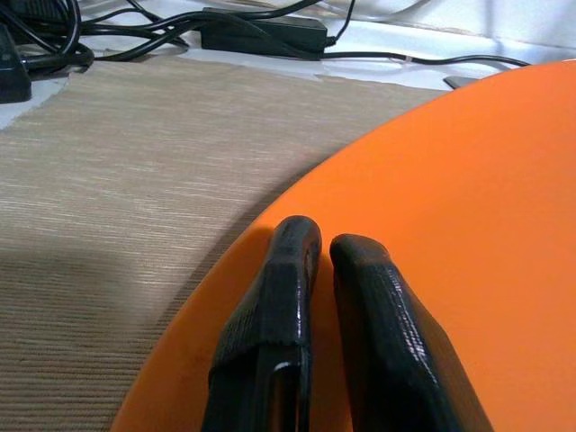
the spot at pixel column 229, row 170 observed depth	20 centimetres
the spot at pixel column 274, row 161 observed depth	21 centimetres
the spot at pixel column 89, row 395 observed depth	9 centimetres
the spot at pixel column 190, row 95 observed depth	27 centimetres
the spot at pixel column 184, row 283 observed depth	13 centimetres
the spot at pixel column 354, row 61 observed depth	42 centimetres
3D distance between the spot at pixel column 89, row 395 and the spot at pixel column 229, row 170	13 centimetres
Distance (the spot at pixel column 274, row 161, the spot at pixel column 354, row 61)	27 centimetres
